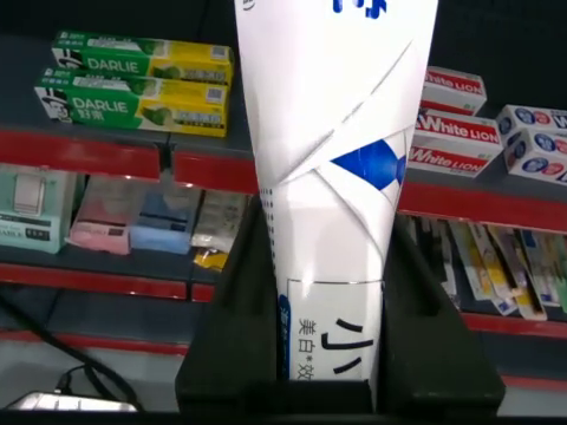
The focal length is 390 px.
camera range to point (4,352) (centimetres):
105
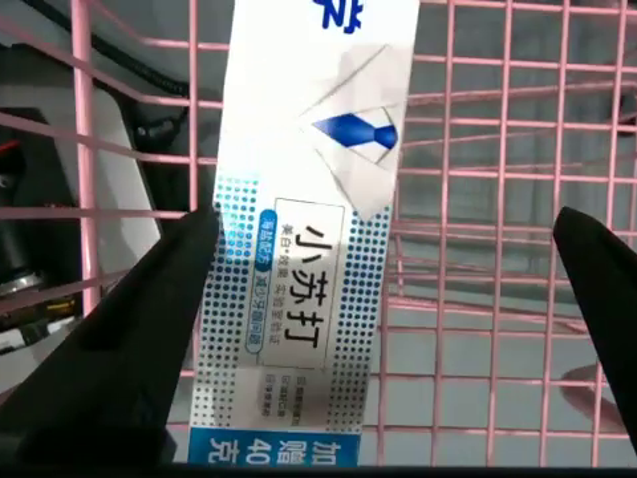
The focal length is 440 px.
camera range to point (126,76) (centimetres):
70
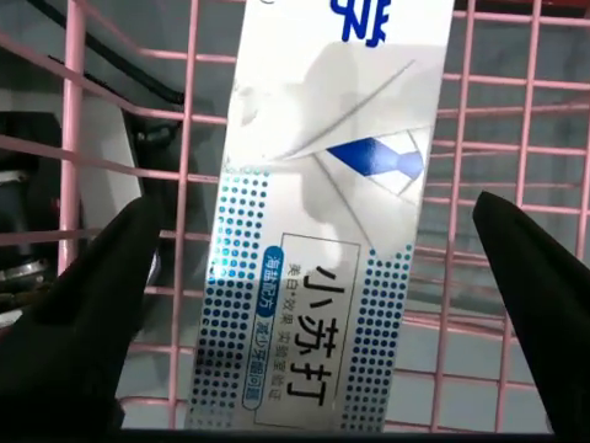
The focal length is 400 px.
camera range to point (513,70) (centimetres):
73
